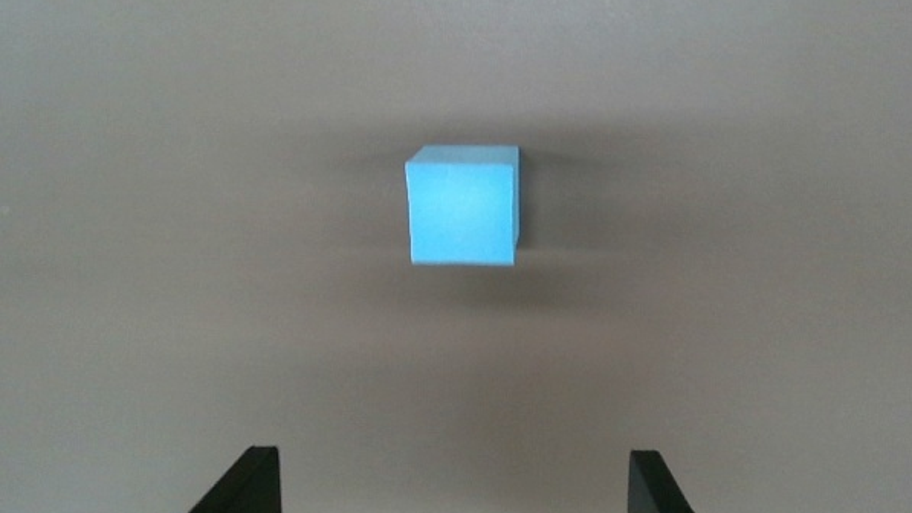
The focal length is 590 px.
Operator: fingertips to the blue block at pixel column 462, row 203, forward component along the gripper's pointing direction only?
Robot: 19.0 cm or so.
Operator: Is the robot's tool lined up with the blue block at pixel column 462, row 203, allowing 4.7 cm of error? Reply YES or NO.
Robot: NO
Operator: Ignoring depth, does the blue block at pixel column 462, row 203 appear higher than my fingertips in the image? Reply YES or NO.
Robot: YES.
